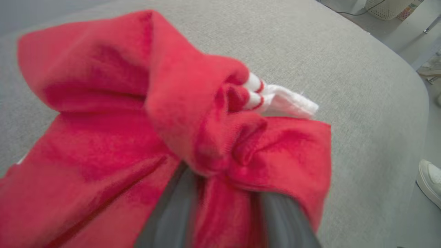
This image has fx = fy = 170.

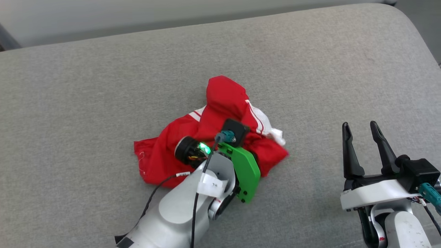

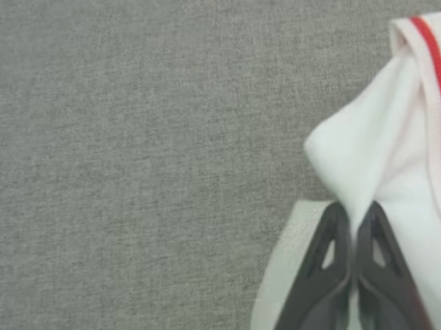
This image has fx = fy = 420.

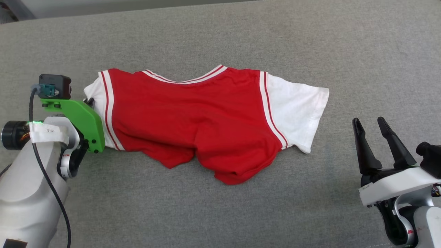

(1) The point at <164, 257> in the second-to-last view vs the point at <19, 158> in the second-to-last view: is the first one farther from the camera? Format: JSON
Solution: {"value": false}
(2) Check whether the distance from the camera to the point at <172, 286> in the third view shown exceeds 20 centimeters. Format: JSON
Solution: {"value": false}
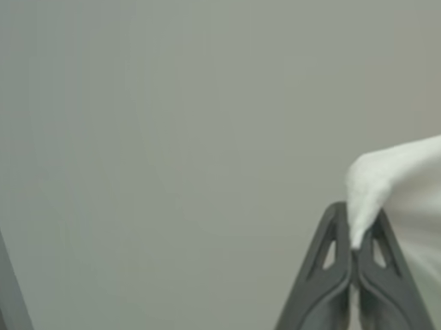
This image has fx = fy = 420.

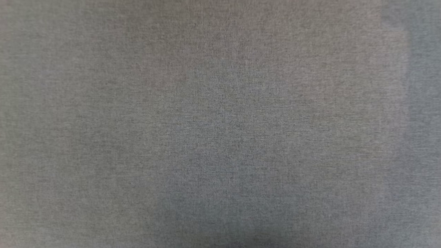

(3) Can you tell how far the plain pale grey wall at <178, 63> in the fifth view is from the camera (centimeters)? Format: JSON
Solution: {"value_cm": 35.6}
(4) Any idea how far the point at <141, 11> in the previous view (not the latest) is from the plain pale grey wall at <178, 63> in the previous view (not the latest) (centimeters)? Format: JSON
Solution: {"value_cm": 4.4}
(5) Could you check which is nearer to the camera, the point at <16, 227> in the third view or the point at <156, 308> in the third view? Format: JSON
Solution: {"value": "point at <156, 308> in the third view"}
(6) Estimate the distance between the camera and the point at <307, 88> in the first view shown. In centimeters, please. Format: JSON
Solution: {"value_cm": 21.2}
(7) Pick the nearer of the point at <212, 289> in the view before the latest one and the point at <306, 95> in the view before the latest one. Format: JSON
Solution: {"value": "point at <306, 95> in the view before the latest one"}
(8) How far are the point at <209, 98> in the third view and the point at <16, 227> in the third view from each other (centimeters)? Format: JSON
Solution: {"value_cm": 8.4}
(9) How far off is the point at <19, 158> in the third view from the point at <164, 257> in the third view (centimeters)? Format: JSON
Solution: {"value_cm": 7.6}
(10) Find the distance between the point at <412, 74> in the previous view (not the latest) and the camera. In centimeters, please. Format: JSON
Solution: {"value_cm": 31.3}
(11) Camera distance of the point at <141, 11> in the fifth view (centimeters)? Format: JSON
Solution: {"value_cm": 34.9}
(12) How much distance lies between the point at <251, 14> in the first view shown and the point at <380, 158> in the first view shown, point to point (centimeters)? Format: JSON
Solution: {"value_cm": 27.8}
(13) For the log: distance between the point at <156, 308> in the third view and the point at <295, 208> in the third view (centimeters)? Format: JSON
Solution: {"value_cm": 5.6}
